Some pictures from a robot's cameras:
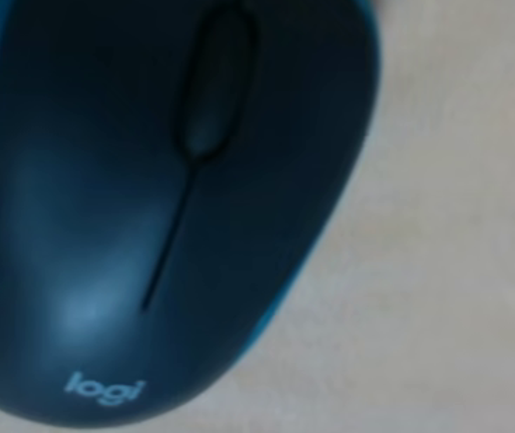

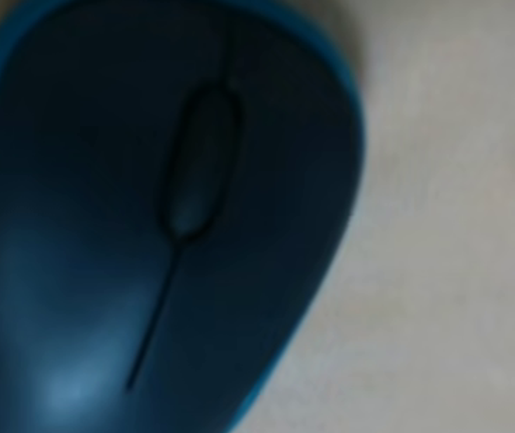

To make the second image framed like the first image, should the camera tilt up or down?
Down.
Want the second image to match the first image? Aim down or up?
Down.
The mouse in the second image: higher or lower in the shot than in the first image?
Lower.
